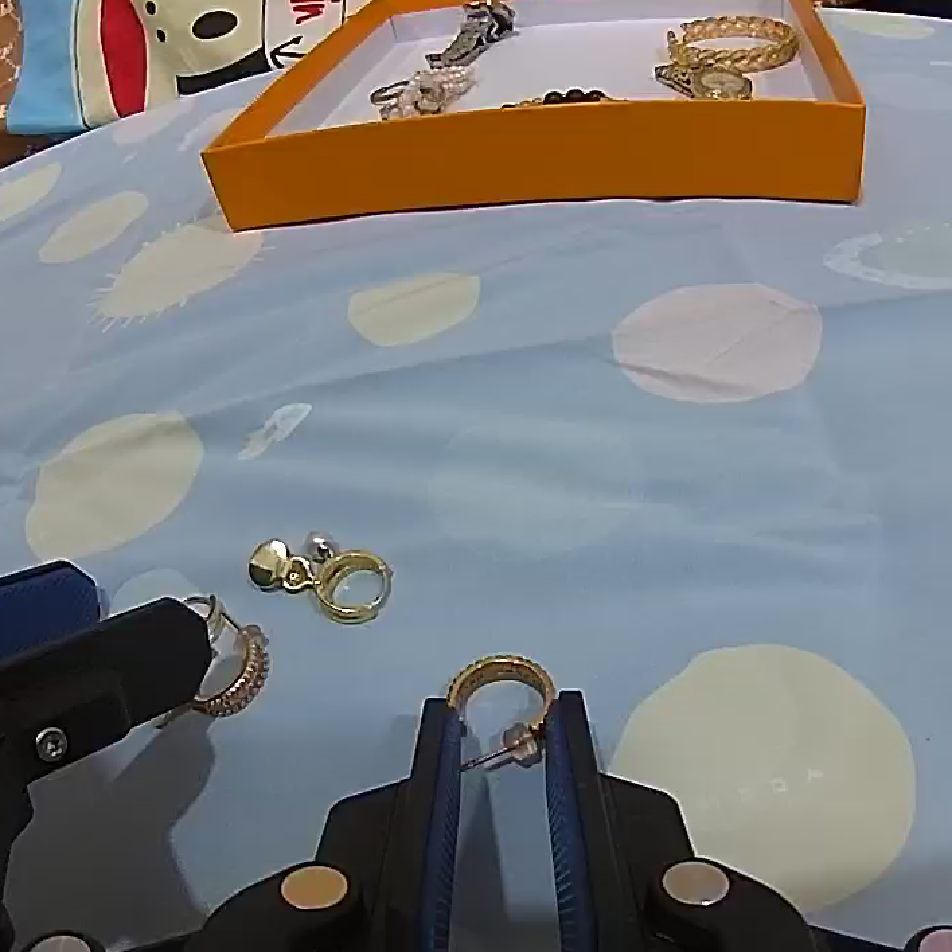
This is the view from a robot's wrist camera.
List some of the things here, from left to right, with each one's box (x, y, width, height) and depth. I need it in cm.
gold ring: [444, 655, 113, 114], 13.0 cm
gold bracelet: [667, 15, 133, 58], 30.4 cm

